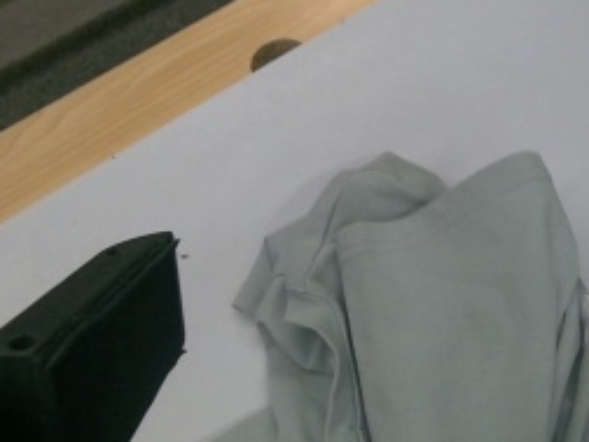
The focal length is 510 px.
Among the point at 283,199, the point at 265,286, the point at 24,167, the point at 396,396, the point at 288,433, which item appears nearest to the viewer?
the point at 396,396

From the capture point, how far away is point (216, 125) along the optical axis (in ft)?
1.205

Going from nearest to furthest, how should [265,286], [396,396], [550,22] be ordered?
[396,396] → [265,286] → [550,22]

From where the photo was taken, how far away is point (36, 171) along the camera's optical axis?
40.4cm

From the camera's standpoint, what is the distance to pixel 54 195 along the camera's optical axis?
14.42 inches

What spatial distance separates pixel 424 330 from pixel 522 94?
199 mm

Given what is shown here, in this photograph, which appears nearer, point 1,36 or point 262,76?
point 262,76

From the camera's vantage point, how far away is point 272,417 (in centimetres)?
27.9

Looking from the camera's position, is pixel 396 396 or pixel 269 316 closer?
pixel 396 396

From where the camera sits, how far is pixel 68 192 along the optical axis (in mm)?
365

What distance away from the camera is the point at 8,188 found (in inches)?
15.83

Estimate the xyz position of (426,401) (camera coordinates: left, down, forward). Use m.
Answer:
(-0.058, 0.079, 0.216)

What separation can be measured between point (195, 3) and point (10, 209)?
3.340 feet

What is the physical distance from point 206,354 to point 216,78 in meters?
0.220

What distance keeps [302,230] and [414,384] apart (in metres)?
0.111

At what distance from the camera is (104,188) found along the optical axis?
0.362 meters

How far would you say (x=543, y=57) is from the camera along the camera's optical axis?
1.124 feet

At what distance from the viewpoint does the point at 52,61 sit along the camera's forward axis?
1271 mm

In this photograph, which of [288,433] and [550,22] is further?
[550,22]

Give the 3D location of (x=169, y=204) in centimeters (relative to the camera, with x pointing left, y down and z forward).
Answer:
(8.1, -1.1, 34.7)

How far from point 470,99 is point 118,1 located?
1198 millimetres

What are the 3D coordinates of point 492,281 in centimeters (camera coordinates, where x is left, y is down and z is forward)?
(-9.2, 2.8, 22.6)

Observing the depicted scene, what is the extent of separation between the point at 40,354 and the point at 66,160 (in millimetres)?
375
